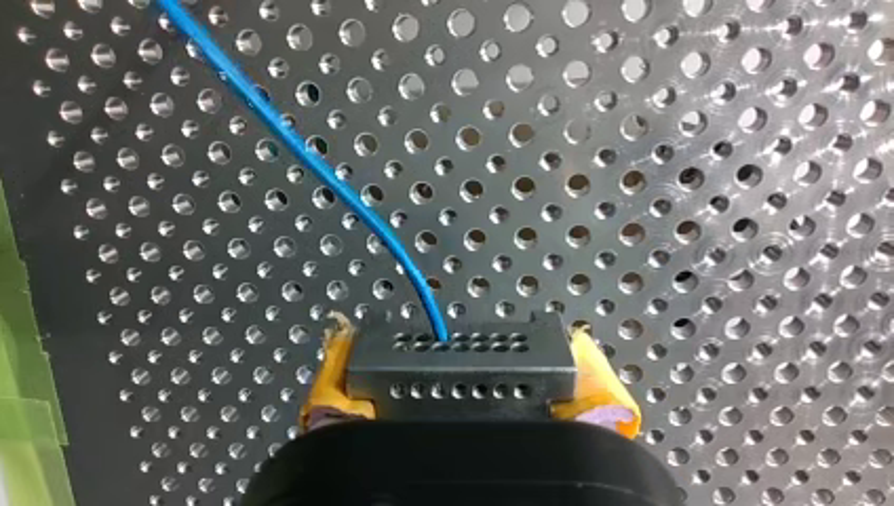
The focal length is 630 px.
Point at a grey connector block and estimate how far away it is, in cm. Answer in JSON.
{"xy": [492, 374], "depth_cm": 11.8}
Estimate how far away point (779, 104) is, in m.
0.222
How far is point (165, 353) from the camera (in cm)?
28.9
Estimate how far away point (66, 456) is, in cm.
31.8
